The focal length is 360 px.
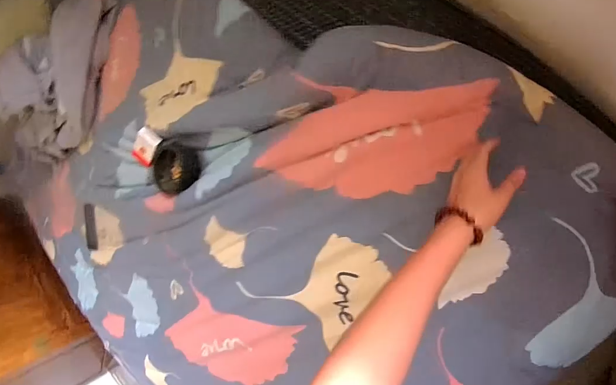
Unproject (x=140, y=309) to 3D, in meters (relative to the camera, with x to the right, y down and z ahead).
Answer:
(-0.484, 0.312, 0.893)

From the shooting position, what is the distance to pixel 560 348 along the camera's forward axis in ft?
1.477

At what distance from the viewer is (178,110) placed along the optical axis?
2.403 ft

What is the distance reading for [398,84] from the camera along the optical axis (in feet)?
1.724

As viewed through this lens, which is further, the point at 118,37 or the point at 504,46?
the point at 118,37

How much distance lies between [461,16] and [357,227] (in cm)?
41.4

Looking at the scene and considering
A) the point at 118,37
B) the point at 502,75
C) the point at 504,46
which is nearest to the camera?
the point at 502,75

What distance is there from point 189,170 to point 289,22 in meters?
0.355

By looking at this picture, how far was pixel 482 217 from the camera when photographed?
0.387m

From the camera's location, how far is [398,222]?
1.893ft

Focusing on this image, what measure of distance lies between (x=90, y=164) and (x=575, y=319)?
47.78 inches

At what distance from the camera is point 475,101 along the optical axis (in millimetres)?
495

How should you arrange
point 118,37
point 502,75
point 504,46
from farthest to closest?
point 118,37 > point 504,46 > point 502,75

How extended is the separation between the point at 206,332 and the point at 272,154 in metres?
0.450

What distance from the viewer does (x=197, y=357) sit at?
806 millimetres

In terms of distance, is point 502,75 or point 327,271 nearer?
point 502,75

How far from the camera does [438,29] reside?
541 mm

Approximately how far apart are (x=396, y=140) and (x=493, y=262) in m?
0.252

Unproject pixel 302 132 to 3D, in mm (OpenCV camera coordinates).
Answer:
(-11, -100, 599)

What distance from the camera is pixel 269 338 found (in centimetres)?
70.7

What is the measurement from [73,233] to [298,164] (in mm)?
894

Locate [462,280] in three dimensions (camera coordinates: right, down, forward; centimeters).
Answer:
(24.6, 14.2, 53.0)
